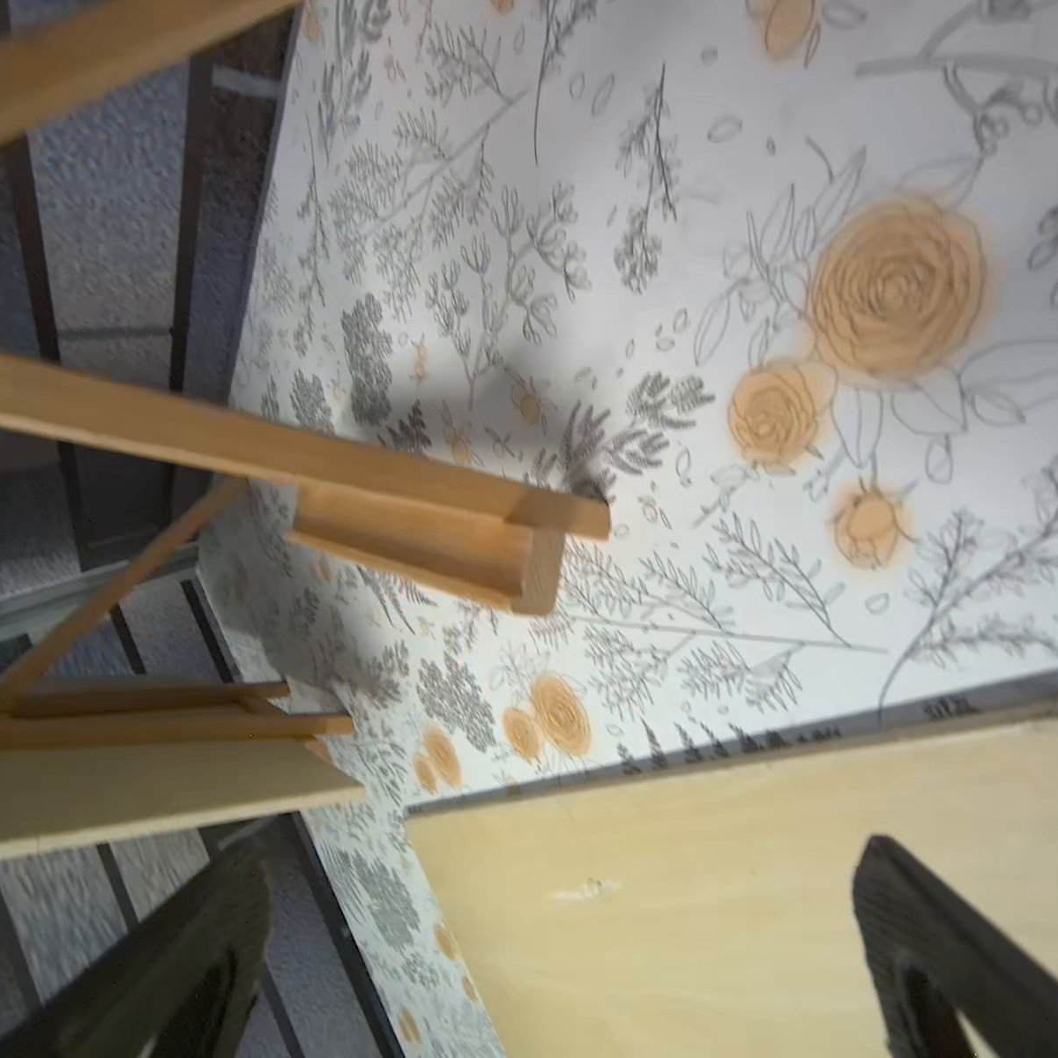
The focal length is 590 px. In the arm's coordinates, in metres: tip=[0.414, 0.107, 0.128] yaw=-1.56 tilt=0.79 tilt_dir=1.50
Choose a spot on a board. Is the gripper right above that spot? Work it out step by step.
Board: at (651, 912)
Spot straight below the gripper: (851, 603)
Offset right in the picture ≈ -0.056 m
Offset up in the picture ≈ -0.173 m
Picture right, in the arm's axes = (cos(yaw), sin(yaw)) = (cos(-1.56), sin(-1.56)) = (0.011, -1.000)
Picture up, in the arm's axes = (-sin(yaw), cos(yaw)) = (1.000, 0.011)
Move = offset right · picture right + offset up · picture up = -0.056 · (0.011, -1.000) + (-0.173) · (1.000, 0.011) = (-0.174, 0.054) m
New position = tip + move = (0.414, 0.107) + (-0.174, 0.054) = (0.240, 0.161) m
Distance to move = √((-0.174)² + 0.054²) = 0.182 m
Lined up (within 0.02 m)? 0.182 ≥ 0.02, so no
